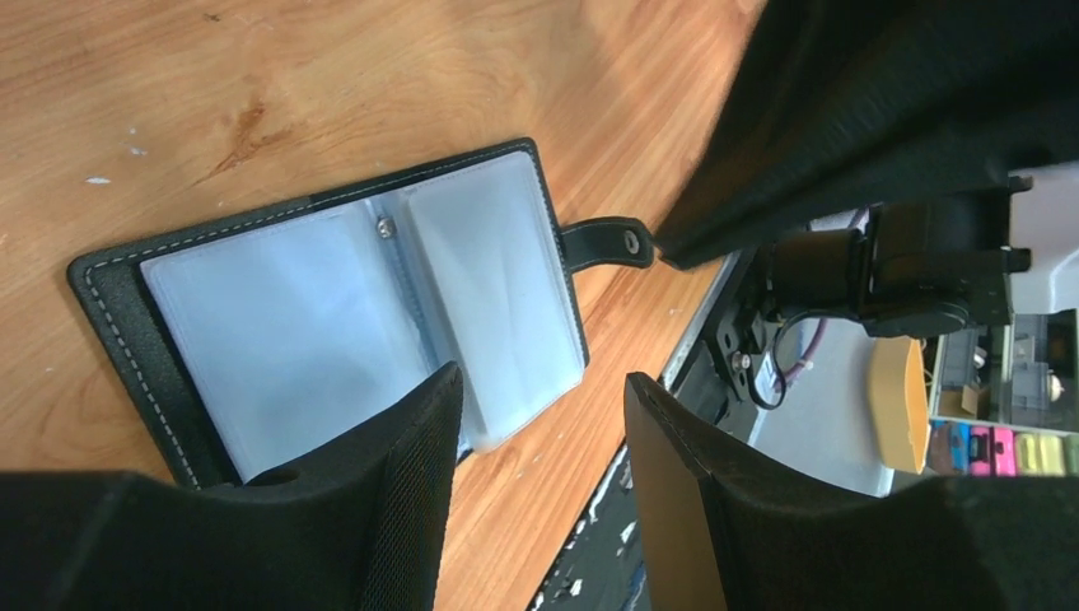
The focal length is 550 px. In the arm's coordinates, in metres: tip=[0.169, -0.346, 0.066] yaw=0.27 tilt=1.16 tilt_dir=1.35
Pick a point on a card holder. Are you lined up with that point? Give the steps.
Card holder: pixel (279, 315)
Going straight down, the gripper lands at: (419, 370)
Error right in the image ≈ -0.052 m
Error up in the image ≈ 0.016 m
Image right, in the arm's axes = (cos(yaw), sin(yaw)) = (cos(0.27), sin(0.27)) = (0.964, 0.267)
Image up, in the arm's axes = (-sin(yaw), cos(yaw)) = (-0.267, 0.964)
Move = error right × image right + error up × image up = -0.052 × (0.964, 0.267) + 0.016 × (-0.267, 0.964) = (-0.054, 0.002) m
Goal = tip + move = (0.169, -0.346) + (-0.054, 0.002) = (0.115, -0.344) m
Distance to move = √((-0.054)² + 0.002²) = 0.054 m
Lined up (within 0.02 m)? 0.054 ≥ 0.02, so no
